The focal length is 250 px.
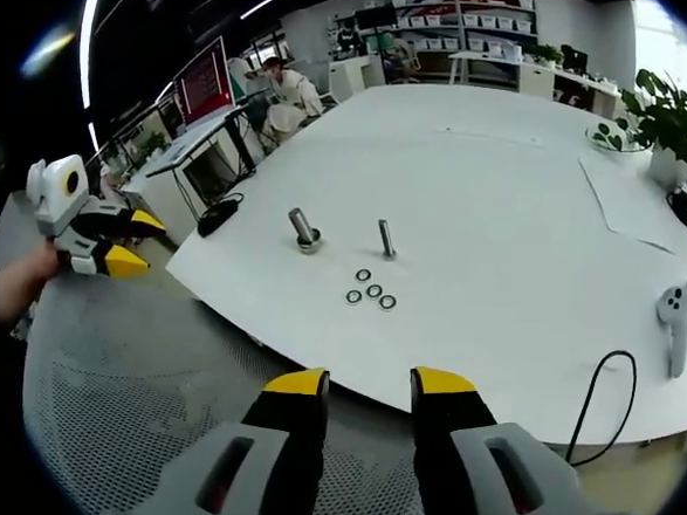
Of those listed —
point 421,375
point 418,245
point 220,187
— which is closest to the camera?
point 421,375

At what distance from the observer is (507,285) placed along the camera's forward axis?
0.238 m

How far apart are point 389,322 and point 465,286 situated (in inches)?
3.79

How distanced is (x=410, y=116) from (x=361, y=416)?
2.386 feet

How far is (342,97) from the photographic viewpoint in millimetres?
3236

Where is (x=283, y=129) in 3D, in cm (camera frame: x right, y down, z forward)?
(-61.8, -128.7, 220.9)

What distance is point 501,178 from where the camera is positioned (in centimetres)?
35.5

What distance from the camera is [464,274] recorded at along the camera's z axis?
26.5cm

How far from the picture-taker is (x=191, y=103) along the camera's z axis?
62.9 centimetres

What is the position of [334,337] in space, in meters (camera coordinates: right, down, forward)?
(-0.011, 0.088, 0.263)

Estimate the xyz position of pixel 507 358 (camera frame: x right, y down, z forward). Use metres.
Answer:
(0.160, 0.100, 0.190)

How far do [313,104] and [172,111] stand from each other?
119.08 inches

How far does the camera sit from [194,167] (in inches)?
79.13

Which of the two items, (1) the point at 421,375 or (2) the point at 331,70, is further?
(2) the point at 331,70

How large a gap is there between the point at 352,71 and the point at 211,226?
380.7 centimetres

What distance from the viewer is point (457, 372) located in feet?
0.656

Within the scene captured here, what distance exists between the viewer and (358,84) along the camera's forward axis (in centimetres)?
322.6

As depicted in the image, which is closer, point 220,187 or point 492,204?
point 492,204

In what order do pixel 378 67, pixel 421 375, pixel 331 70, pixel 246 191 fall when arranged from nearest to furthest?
pixel 421 375, pixel 246 191, pixel 331 70, pixel 378 67

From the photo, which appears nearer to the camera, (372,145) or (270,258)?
(270,258)

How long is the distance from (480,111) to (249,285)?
2.498ft

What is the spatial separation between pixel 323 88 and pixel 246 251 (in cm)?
247.4

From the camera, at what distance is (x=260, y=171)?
622mm
